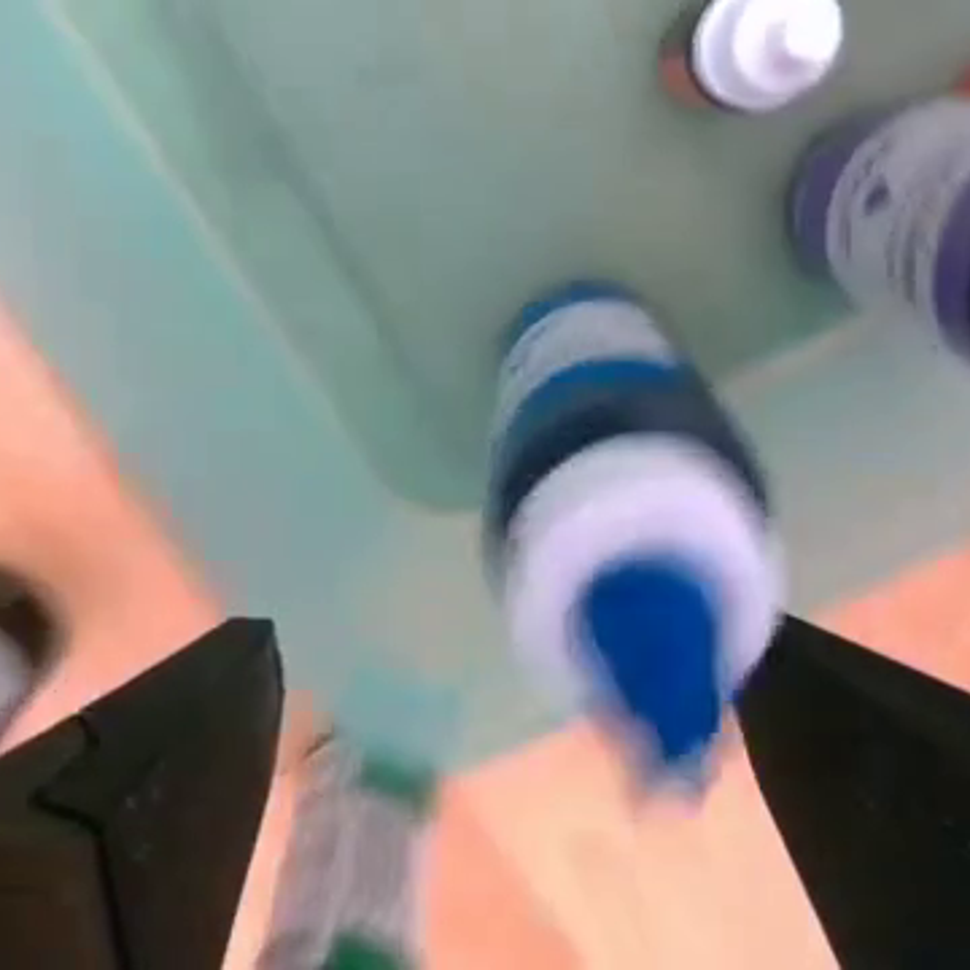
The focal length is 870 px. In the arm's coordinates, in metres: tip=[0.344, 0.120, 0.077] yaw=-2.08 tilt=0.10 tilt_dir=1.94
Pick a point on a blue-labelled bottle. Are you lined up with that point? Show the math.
Blue-labelled bottle: pixel (631, 551)
Spot straight below the gripper: (502, 416)
Offset right in the picture ~ 0.011 m
Offset up in the picture ~ 0.021 m (measured in the arm's xy plane; from this camera angle, the point appears below the landing spot)
Picture right, in the arm's axes = (cos(yaw), sin(yaw)) = (cos(-2.08), sin(-2.08)) = (-0.487, -0.873)
Picture up, in the arm's axes = (-sin(yaw), cos(yaw)) = (0.873, -0.487)
Move = offset right * picture right + offset up * picture up = 0.011 * (-0.487, -0.873) + 0.021 * (0.873, -0.487) = (0.013, -0.020) m
Goal = tip + move = (0.344, 0.120) + (0.013, -0.020) = (0.357, 0.100) m
Length of the move = sqrt(0.013**2 + (-0.020)**2) = 0.024 m
Lined up (within 0.02 m)? 0.024 >= 0.02, so no
